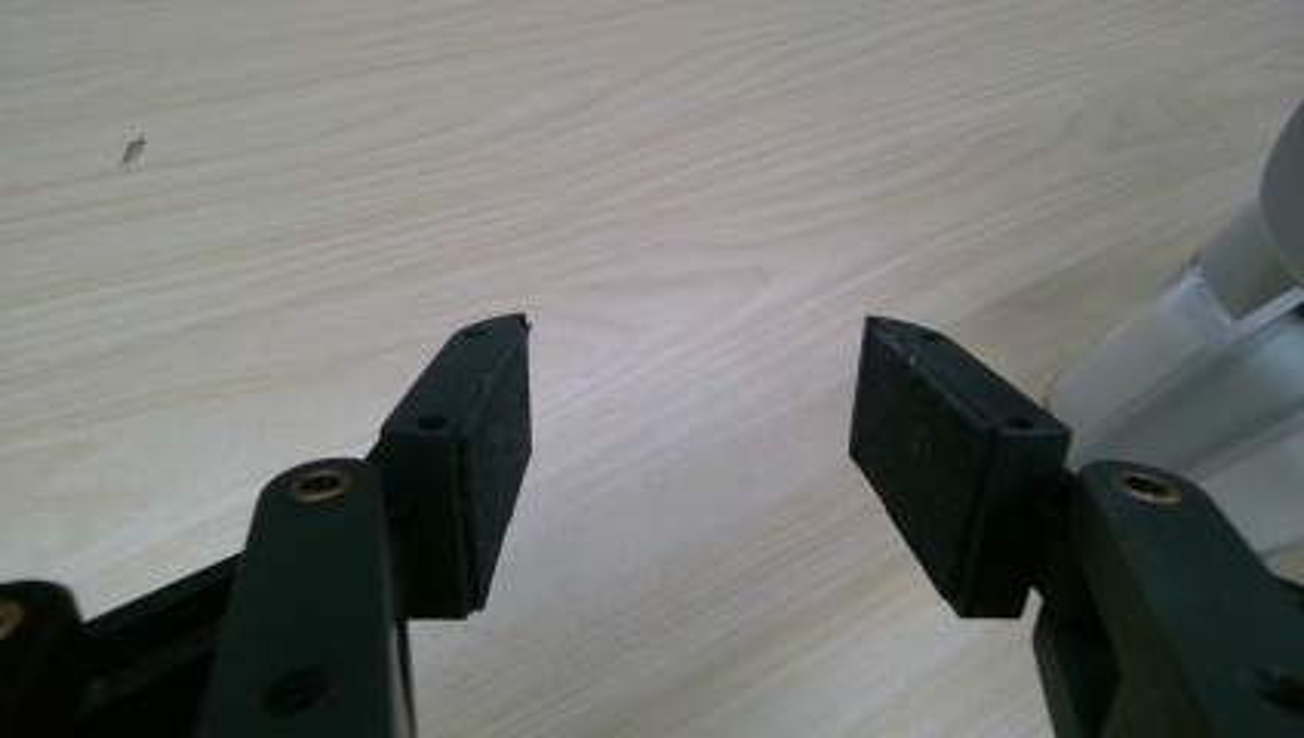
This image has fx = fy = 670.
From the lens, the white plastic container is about 13.9 centimetres away.
